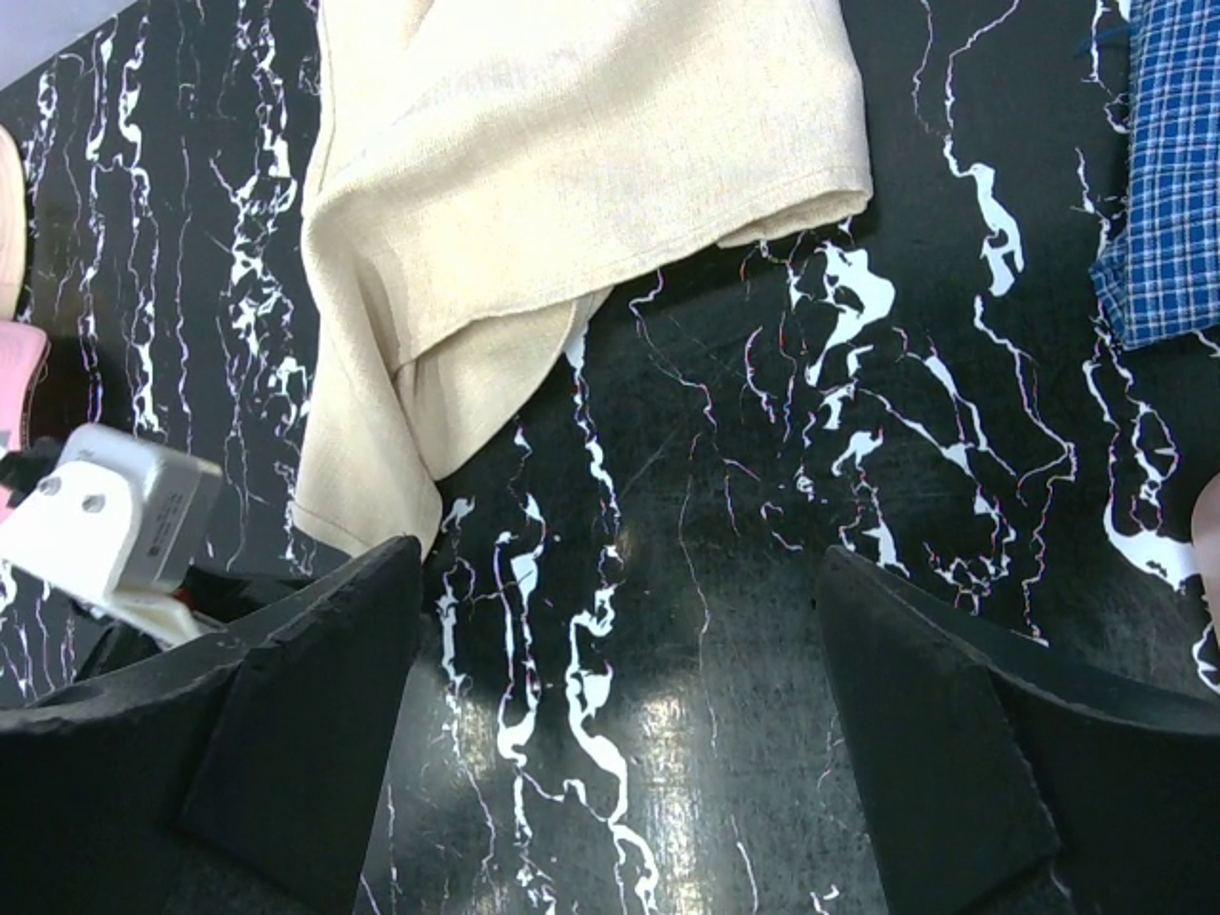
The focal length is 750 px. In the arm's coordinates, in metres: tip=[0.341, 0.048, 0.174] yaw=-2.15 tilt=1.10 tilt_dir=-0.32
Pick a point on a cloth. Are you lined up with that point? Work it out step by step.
Cloth: pixel (523, 153)
Where the gripper would land, going straight down: (795, 576)
Offset right in the image ≈ -0.109 m
Offset up in the image ≈ 0.193 m
Image right, in the arm's axes = (cos(yaw), sin(yaw)) = (cos(-2.15), sin(-2.15)) = (-0.547, -0.837)
Image up, in the arm's axes = (-sin(yaw), cos(yaw)) = (0.837, -0.547)
Move = offset right × image right + offset up × image up = -0.109 × (-0.547, -0.837) + 0.193 × (0.837, -0.547) = (0.221, -0.014) m
Target = tip + move = (0.341, 0.048) + (0.221, -0.014) = (0.562, 0.034) m
Length of the move = √(0.221² + (-0.014)²) = 0.221 m
Lined up (within 0.02 m)? 0.221 ≥ 0.02, so no
